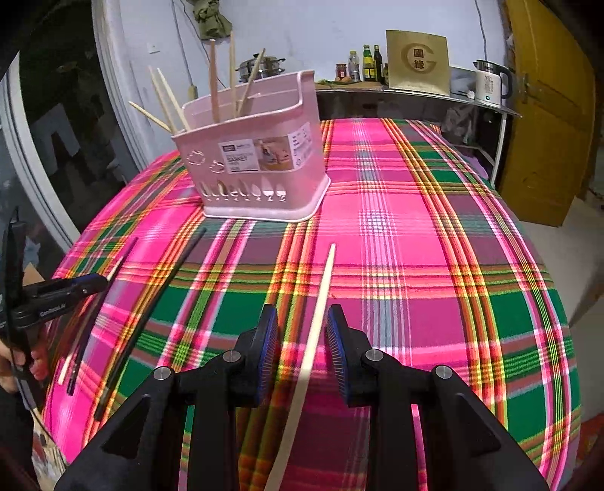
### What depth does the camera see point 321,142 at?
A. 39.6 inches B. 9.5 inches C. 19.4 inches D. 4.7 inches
B

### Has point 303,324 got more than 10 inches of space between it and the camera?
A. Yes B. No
B

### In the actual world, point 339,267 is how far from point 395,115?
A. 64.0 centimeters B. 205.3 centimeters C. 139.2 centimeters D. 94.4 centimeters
C

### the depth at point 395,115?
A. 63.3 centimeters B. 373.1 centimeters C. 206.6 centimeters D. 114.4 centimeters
D

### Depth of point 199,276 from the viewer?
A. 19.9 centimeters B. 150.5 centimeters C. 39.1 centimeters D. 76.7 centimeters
A

